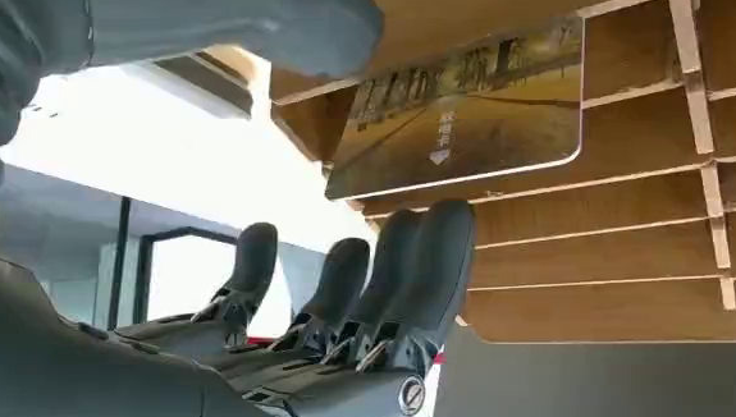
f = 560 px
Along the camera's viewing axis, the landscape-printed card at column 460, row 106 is 0.12 m out.
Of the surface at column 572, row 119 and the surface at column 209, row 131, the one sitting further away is the surface at column 209, row 131.
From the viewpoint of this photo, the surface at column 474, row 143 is 0.11 m away.
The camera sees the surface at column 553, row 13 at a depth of 0.12 m.
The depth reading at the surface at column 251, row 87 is 0.31 m.
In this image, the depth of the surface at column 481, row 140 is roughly 0.11 m.
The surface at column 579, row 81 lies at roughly 0.11 m from the camera.
